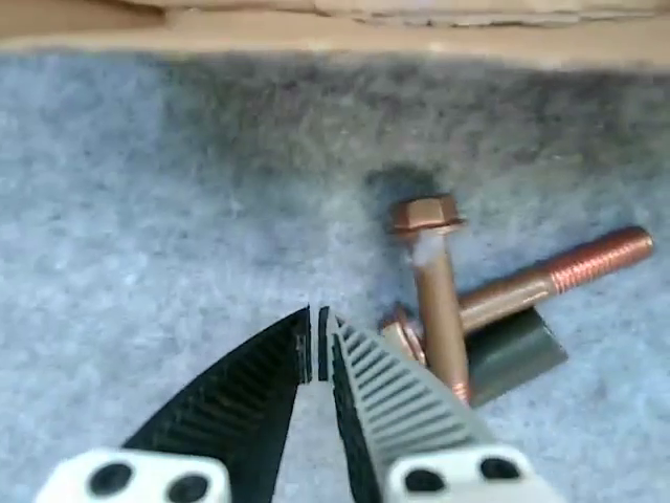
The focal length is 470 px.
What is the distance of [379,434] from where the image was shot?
82 millimetres

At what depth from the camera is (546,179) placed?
0.12 metres

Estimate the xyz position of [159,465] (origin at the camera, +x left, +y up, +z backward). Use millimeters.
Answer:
(27, -32, -72)

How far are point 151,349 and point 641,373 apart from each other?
14.7 cm

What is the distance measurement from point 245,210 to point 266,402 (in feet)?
0.17

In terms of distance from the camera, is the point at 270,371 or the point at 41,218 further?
the point at 41,218

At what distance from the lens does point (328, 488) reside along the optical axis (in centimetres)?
16.5

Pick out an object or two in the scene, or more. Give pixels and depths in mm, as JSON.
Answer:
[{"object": "loose sleeve", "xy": [515, 354], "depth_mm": 123}, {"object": "grey carpet", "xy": [156, 210], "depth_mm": 121}]

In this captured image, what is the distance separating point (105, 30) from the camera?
79mm

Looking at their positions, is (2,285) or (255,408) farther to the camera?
(2,285)

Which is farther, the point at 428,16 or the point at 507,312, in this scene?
the point at 507,312

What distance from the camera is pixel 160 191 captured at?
4.68 inches

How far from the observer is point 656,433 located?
5.98 inches

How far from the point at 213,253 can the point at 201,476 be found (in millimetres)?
66

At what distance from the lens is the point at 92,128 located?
0.371 feet

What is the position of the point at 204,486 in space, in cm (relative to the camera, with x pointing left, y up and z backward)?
(2.0, -3.5, -7.1)

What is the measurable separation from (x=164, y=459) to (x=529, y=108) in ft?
0.34

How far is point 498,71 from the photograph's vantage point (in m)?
0.11
